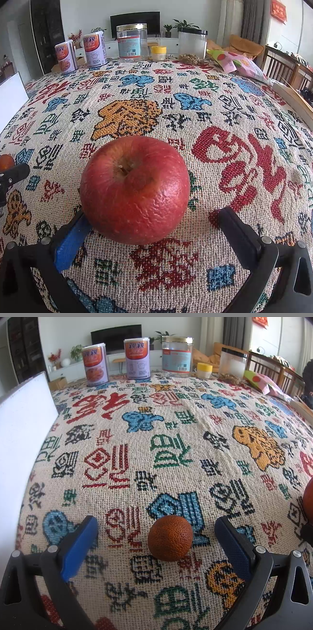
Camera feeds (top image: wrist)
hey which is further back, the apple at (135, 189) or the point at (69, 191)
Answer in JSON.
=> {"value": "point at (69, 191)"}
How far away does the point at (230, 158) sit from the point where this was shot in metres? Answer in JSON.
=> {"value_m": 0.144}
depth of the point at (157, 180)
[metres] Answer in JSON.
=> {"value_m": 0.073}
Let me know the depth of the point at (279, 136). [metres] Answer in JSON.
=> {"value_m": 0.171}
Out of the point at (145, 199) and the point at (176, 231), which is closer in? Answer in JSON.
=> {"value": "point at (145, 199)"}
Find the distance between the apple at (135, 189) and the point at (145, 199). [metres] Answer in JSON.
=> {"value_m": 0.007}
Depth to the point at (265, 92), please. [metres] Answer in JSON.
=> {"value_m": 0.278}
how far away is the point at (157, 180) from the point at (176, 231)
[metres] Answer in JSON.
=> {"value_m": 0.053}
